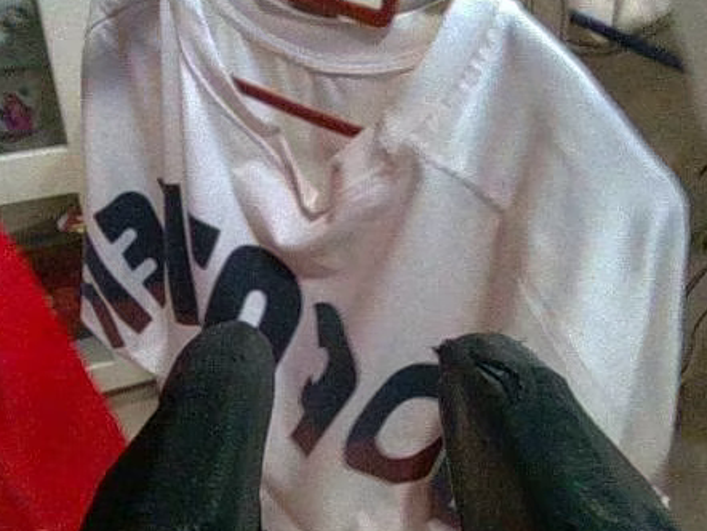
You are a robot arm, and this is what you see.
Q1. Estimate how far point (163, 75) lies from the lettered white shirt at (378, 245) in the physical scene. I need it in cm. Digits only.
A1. 16.1

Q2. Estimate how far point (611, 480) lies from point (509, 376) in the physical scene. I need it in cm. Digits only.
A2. 1.8

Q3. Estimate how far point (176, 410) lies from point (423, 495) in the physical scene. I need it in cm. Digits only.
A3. 34.2

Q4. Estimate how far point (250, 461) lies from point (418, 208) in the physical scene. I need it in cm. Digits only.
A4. 24.2

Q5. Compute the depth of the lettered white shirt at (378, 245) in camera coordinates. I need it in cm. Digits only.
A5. 33.2

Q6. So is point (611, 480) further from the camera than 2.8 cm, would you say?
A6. yes

